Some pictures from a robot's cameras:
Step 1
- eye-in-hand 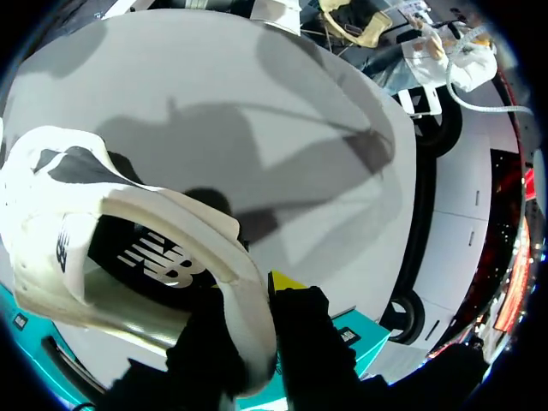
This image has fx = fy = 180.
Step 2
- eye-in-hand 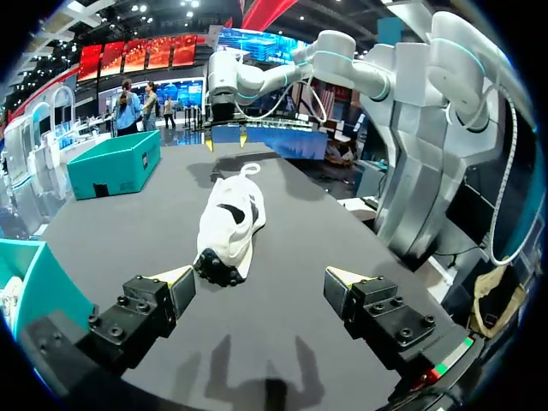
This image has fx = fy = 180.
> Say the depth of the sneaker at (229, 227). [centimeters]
Approximately 22.8 cm.
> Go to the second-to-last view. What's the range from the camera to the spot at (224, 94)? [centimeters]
Approximately 21.2 cm.
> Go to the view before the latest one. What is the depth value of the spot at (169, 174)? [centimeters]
Approximately 19.9 cm.
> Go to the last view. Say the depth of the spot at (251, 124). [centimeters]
Approximately 244.3 cm.
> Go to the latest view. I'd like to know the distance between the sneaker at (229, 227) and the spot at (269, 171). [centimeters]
Approximately 50.6 cm.
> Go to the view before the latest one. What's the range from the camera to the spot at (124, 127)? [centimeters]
Approximately 16.3 cm.
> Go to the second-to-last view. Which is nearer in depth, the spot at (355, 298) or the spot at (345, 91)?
The spot at (345, 91).
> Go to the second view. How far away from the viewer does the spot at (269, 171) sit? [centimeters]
Approximately 70.5 cm.
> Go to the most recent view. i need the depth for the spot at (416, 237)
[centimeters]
Approximately 55.5 cm.
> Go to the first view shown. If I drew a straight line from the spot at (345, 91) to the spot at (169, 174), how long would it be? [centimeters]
Approximately 35.8 cm.
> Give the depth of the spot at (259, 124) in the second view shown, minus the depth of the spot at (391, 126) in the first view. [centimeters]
213.7 cm.
